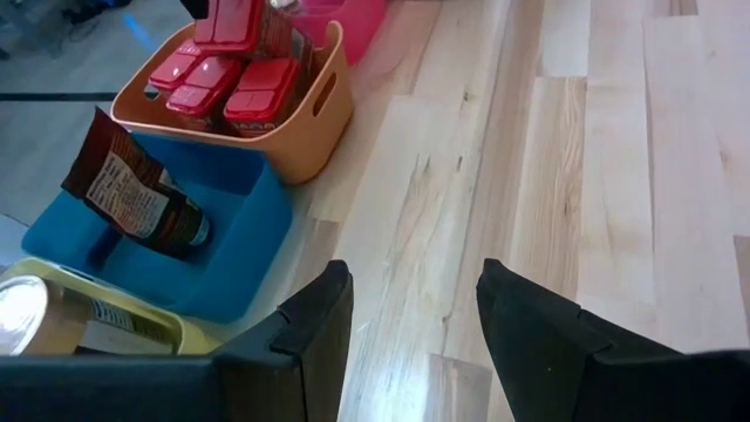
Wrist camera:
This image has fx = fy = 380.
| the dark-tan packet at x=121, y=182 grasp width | 6 cm |
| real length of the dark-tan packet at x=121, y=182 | 12 cm |
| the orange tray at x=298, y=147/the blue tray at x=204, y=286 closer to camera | the blue tray |
